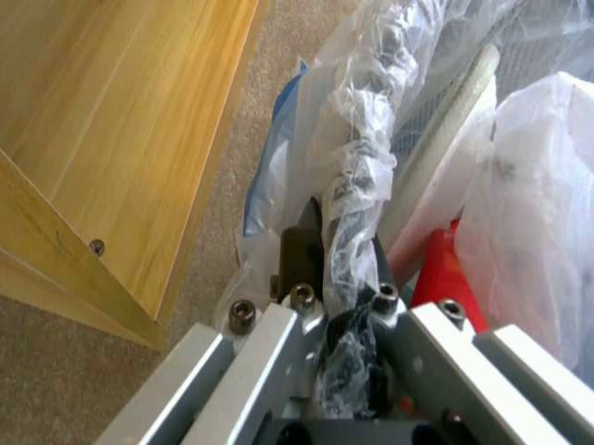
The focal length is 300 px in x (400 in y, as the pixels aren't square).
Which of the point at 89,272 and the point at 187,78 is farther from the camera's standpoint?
the point at 187,78

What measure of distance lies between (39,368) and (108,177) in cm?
17.9

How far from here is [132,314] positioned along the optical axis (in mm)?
216

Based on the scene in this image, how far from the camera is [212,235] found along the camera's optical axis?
1.389 feet

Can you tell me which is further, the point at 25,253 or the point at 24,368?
the point at 24,368

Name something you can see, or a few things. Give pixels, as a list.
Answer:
- plastic bag (273, 167)

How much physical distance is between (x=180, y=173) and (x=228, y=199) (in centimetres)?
11.2

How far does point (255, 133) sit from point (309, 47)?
8.35 inches

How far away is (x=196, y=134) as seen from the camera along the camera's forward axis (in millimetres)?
357

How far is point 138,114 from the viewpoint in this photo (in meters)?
0.352

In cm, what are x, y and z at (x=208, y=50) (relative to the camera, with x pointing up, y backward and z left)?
(17.6, -40.9, 12.0)

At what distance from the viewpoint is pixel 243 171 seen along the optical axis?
46.7 cm

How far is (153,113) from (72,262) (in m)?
0.269

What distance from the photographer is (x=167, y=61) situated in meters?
0.388

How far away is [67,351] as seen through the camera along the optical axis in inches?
13.41

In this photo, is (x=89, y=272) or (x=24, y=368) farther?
(x=24, y=368)

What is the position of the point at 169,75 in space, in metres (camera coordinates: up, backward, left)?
(0.142, -0.381, 0.161)

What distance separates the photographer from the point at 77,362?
0.340m
